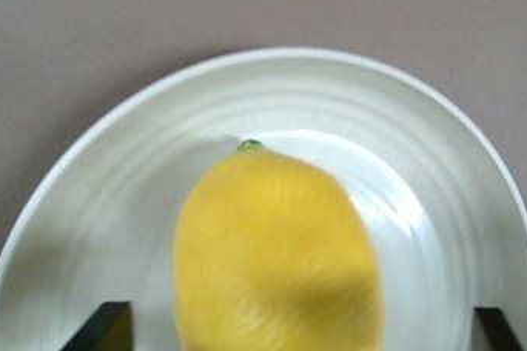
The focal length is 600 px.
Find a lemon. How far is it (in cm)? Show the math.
Location: (279, 313)
Endpoints: (175, 293), (377, 287)
Apparent size = sqrt((377 - 175)^2 + (293 - 287)^2) = 202 px
True size ≈ 5.6 cm
Distance from the camera = focal length * true size / apparent size = 600 * 5.6 / 202 = 16.6 cm
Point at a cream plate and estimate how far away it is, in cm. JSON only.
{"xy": [433, 193], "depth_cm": 23.2}
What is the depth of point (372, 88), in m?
0.216
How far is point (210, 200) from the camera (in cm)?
16.9
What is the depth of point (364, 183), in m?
0.228
